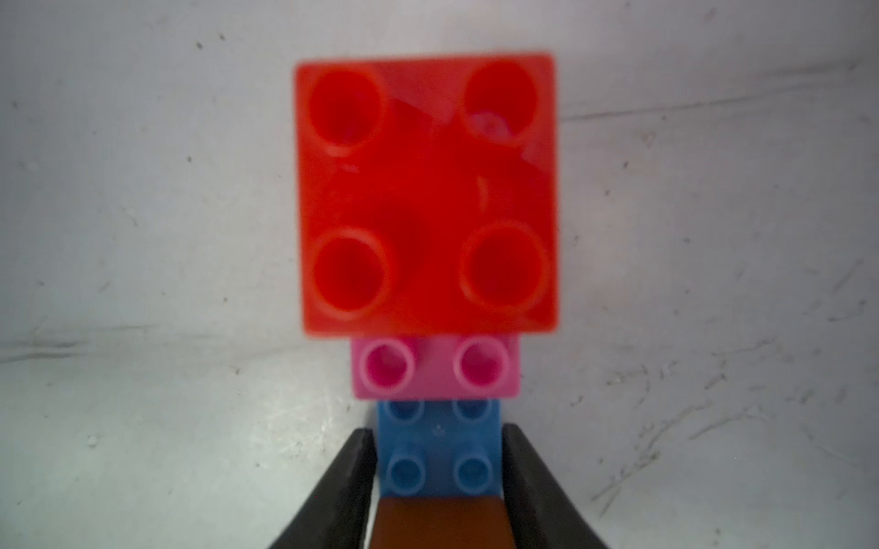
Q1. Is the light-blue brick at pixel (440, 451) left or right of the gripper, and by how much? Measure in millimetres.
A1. right 1 millimeter

